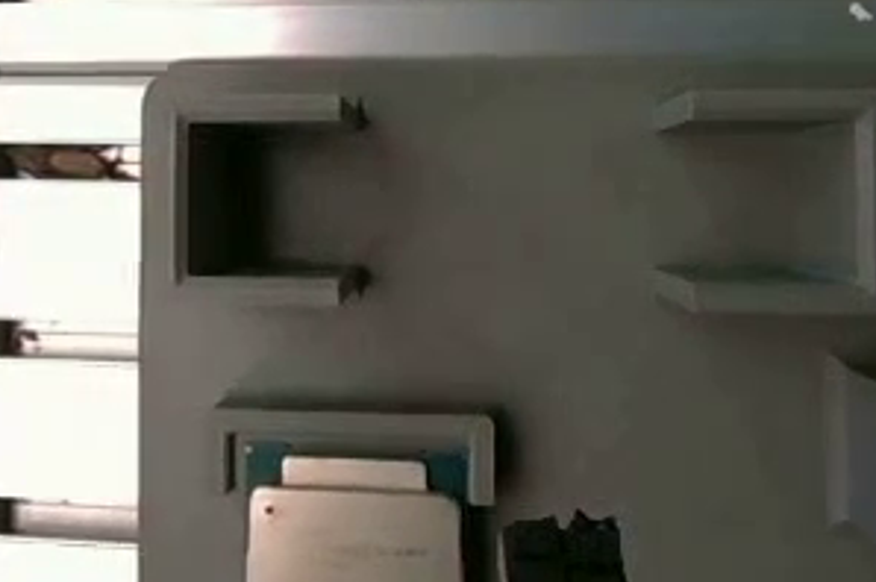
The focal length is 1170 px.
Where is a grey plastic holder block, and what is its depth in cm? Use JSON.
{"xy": [789, 166], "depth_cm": 23.2}
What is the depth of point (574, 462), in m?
0.237
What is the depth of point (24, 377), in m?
0.258
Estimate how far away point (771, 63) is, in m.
0.239
